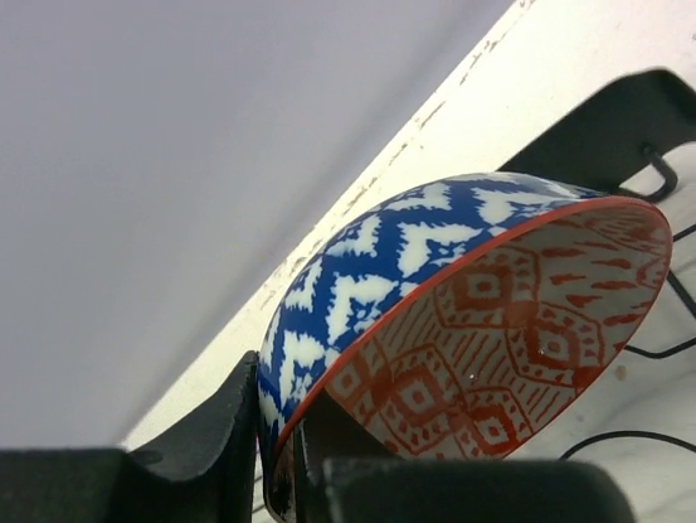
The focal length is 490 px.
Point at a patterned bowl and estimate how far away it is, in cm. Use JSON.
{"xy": [460, 314], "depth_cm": 16.0}
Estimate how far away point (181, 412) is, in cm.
48.7
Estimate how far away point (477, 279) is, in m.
0.154
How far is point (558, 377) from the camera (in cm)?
16.1
